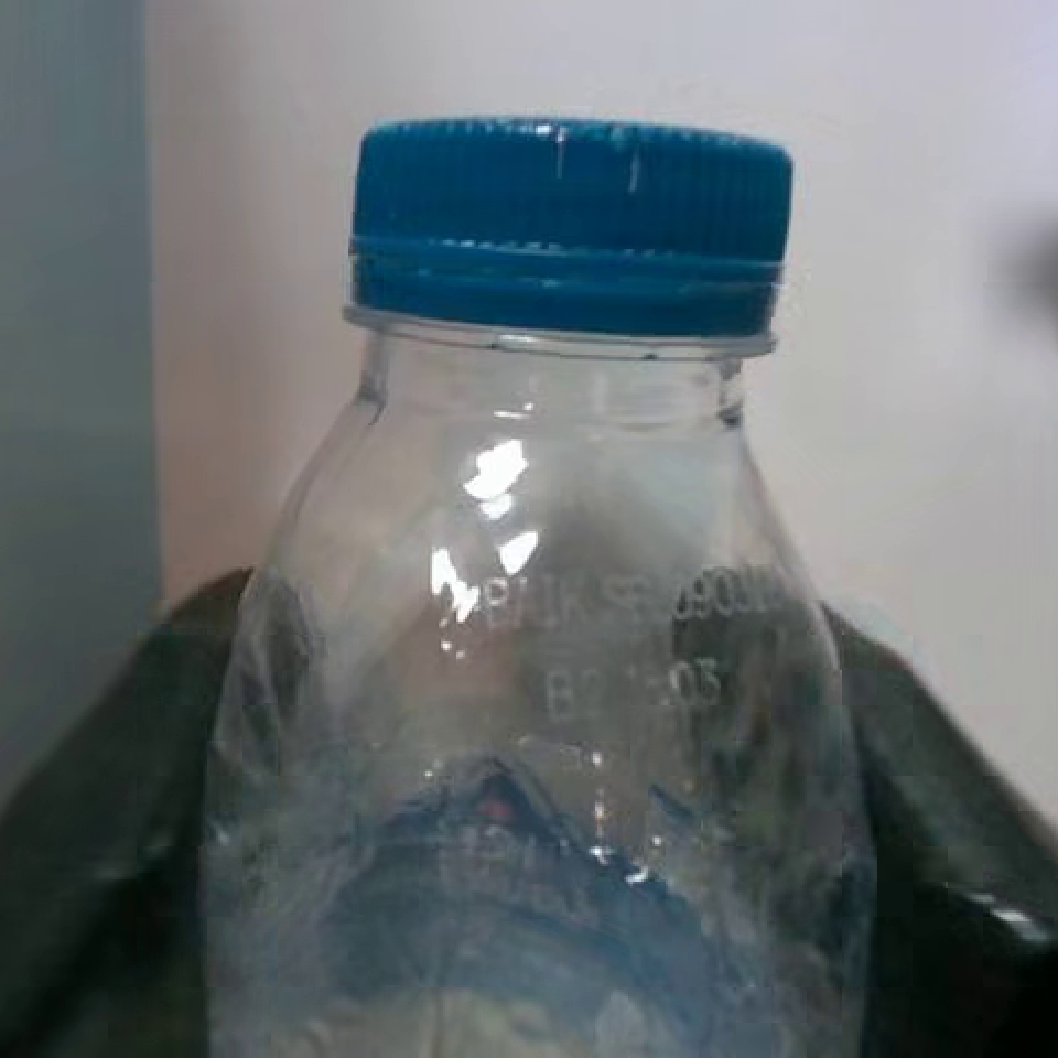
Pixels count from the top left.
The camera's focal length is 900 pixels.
Q1. Estimate the camera's range to the blue cap. Tell me briefly.
A1. About 6.2 cm from the camera.

Q2. real length of the blue cap? Tell me briefly.
A2. Roughly 3.2 cm at its longest.

Q3. Width of the blue cap please. Tell me briefly.
A3. Close to 1.4 cm.

